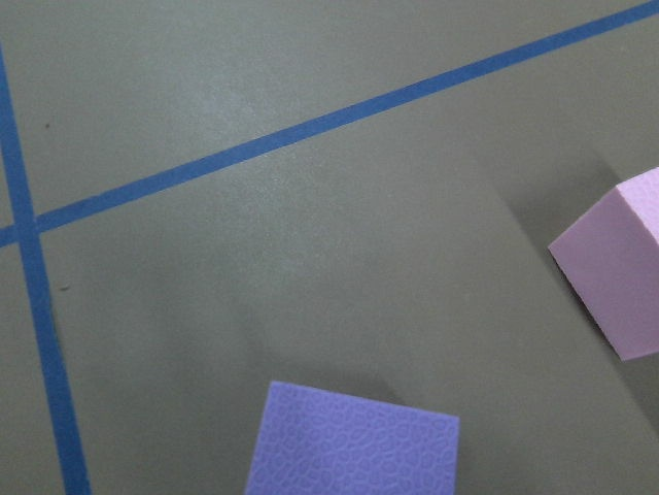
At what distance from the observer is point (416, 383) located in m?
0.207

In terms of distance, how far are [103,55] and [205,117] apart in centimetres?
7.4

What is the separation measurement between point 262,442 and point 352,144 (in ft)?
0.511

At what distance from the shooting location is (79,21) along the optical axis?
0.277 m

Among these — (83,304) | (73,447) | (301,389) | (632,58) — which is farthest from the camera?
(632,58)

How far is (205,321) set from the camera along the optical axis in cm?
21.5

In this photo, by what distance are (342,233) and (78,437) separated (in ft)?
0.472

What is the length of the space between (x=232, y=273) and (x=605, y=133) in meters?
0.212

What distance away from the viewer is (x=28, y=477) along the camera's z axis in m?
0.190

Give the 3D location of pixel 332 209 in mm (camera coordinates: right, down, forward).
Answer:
(1, -18, 237)

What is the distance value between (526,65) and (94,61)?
0.246 meters

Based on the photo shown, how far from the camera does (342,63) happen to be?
27.0 cm

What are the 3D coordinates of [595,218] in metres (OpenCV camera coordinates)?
(0.106, -0.011, 0.190)

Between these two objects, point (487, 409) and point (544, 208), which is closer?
point (487, 409)

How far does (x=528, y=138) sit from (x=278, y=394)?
0.623ft

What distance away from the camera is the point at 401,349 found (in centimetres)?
21.3

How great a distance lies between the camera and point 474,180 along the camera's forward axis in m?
0.245

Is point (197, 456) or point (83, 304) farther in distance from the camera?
point (83, 304)

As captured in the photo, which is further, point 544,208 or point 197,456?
point 544,208

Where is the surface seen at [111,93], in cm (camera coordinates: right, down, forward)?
(-11.9, -8.3, 25.9)

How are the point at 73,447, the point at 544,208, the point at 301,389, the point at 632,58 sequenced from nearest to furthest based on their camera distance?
the point at 301,389
the point at 73,447
the point at 544,208
the point at 632,58

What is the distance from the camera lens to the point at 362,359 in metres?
0.210

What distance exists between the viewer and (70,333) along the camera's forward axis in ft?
0.694
